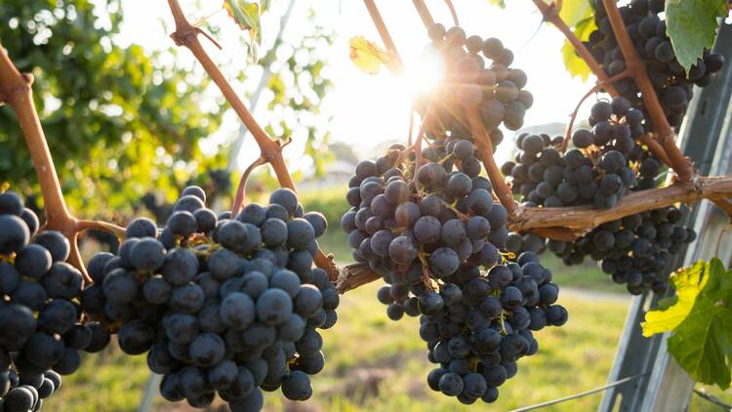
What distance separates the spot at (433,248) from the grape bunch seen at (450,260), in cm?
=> roughly 2.0 centimeters
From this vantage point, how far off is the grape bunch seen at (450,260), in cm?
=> roughly 49.1 centimeters
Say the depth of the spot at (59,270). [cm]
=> roughly 41.9 centimeters
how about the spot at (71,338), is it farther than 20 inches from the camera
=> no
